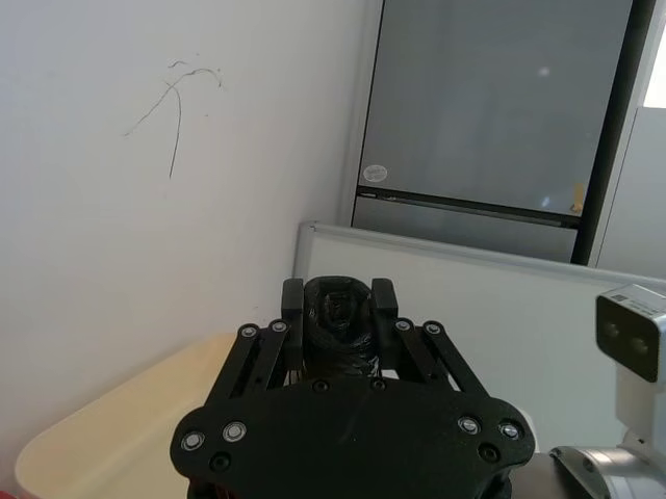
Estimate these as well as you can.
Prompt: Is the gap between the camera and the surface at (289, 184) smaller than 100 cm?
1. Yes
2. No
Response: 1

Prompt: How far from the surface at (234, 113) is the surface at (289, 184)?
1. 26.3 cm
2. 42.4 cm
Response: 1

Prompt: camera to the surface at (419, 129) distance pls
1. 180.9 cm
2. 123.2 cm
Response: 2

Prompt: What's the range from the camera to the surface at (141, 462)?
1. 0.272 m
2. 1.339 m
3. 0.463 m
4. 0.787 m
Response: 3

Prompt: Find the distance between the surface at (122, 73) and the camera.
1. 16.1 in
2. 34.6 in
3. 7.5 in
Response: 1

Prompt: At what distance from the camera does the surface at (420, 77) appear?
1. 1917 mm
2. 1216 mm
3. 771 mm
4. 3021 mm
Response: 2

